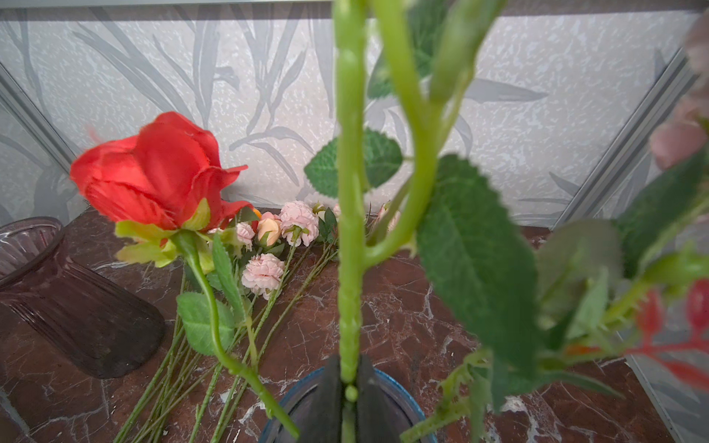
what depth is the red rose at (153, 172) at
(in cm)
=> 11.7
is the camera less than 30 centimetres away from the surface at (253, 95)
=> No
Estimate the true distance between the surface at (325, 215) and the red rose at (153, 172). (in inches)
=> 15.4
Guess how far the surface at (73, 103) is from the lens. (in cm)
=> 54.8
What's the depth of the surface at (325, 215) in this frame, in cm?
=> 50.4
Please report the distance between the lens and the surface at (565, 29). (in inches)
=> 14.0
